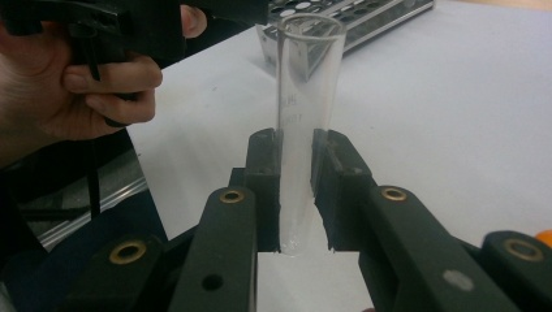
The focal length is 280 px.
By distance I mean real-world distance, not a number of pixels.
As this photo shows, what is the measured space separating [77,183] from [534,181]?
1.559 metres

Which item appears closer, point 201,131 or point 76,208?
point 201,131

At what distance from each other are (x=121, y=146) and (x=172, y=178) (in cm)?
121.3

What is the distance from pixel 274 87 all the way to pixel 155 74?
19.1cm

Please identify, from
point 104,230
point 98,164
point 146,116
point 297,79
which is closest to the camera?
point 297,79

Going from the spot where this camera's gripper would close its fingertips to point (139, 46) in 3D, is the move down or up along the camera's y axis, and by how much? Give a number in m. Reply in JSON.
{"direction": "up", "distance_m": 0.070}

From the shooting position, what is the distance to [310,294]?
18.1 cm

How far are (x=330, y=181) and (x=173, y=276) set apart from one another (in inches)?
1.89

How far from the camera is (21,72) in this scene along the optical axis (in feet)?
0.537

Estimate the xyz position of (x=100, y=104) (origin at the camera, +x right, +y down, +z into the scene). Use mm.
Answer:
(-117, -35, 188)

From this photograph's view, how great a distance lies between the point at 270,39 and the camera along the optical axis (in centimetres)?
37.8

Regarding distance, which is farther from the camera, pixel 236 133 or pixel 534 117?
pixel 236 133

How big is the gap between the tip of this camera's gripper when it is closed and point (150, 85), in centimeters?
14.3

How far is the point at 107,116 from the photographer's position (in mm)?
195

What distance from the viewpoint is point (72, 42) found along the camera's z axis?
0.572 feet

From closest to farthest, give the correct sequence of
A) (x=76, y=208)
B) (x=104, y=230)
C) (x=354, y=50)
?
1. (x=104, y=230)
2. (x=354, y=50)
3. (x=76, y=208)

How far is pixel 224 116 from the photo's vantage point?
1.141 ft

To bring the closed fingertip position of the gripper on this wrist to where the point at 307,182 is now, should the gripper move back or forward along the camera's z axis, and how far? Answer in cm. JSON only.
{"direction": "back", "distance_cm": 2.5}

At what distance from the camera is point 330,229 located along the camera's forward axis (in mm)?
86

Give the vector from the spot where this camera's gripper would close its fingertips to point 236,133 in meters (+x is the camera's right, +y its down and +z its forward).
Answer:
(-0.053, -0.035, 0.206)

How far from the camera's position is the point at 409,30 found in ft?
1.270

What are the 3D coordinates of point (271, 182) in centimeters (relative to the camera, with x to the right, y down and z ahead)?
(-0.1, 0.7, 7.8)

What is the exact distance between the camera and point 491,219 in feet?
0.612

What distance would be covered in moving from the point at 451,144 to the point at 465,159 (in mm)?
18

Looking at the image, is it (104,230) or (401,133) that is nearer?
(401,133)

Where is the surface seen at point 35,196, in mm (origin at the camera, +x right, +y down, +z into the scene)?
(-1089, 183, 1275)

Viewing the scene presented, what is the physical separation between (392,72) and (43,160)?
4.636 feet
